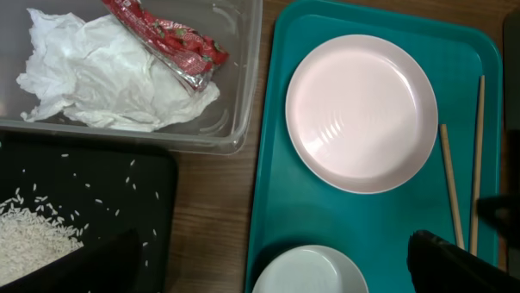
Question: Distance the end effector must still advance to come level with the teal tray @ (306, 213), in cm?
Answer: 18.5cm

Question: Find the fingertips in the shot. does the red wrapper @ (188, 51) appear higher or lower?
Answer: higher

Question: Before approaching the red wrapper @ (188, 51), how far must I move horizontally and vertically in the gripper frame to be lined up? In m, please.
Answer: left 0.090m; up 0.030m

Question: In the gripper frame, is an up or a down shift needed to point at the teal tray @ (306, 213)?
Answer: down

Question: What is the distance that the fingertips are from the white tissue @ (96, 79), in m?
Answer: 0.273m

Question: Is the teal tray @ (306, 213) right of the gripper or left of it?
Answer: right

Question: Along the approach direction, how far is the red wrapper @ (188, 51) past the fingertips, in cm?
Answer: 22.7cm

